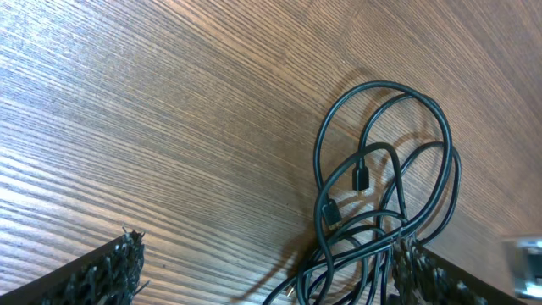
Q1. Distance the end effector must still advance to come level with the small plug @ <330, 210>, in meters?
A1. 0.134 metres

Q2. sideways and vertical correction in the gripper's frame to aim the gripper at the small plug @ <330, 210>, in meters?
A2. 0.055 metres right and 0.086 metres down

